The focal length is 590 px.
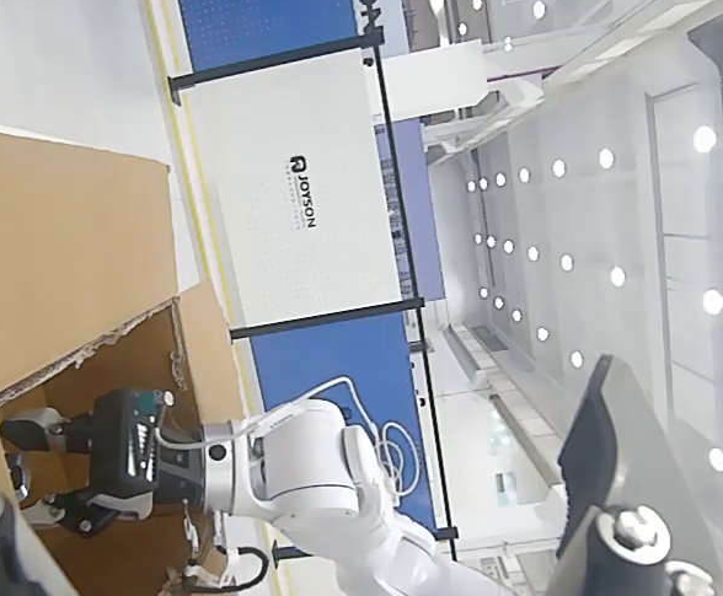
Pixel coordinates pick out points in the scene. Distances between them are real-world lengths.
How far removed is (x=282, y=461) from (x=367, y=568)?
0.478 feet

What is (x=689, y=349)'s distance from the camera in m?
5.577

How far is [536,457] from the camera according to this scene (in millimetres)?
6630

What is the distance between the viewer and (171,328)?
0.467m

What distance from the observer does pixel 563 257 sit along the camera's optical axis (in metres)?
7.218

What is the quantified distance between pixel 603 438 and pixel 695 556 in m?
0.022

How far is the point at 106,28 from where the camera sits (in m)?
2.185

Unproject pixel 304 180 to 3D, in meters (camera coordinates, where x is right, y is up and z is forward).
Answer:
(-0.259, 0.529, 2.684)

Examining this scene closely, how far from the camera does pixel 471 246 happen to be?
8.209m

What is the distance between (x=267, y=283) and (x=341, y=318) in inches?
14.65

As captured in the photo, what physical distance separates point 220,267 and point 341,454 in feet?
8.463

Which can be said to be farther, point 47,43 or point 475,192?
point 475,192

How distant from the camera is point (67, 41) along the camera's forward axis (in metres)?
1.875

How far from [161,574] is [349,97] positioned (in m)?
2.423

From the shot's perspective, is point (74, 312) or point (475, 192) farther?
point (475, 192)

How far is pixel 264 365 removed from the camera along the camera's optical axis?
2.709m

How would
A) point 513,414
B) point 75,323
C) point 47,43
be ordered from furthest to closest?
point 513,414 → point 47,43 → point 75,323

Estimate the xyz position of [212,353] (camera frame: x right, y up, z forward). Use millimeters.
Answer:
(-132, -49, 513)

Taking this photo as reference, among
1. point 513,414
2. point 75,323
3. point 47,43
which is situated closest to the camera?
point 75,323

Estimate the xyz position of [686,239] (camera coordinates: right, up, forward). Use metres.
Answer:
(2.849, 0.514, 5.375)

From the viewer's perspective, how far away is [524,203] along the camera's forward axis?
767.4cm

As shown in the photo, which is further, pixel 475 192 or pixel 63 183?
pixel 475 192

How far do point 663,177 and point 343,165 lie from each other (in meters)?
4.026
